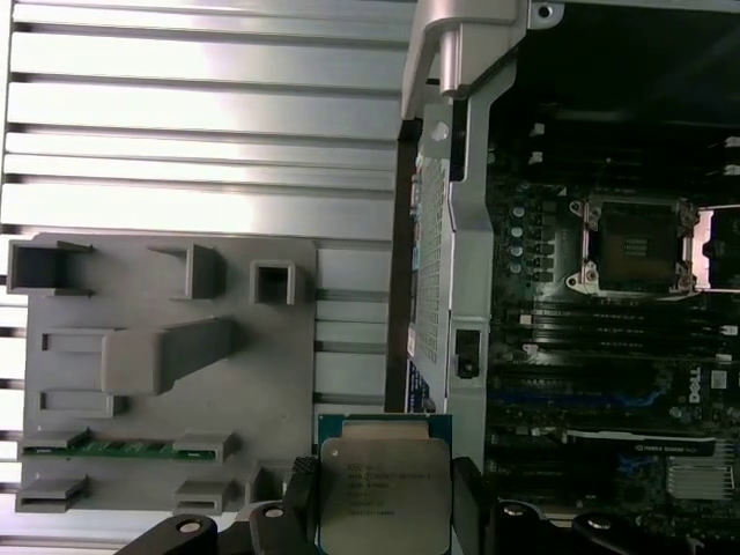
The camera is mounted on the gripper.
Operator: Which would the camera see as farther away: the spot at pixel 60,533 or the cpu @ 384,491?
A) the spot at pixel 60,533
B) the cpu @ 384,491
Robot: A
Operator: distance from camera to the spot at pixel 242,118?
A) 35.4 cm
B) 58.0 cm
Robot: A
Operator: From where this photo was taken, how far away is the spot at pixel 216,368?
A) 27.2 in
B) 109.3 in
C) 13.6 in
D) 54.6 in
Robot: C
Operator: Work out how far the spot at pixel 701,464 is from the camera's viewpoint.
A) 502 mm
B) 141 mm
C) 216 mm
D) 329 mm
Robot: D
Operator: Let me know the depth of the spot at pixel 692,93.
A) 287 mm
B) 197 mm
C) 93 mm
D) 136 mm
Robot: A
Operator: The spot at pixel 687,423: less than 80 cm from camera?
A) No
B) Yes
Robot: B
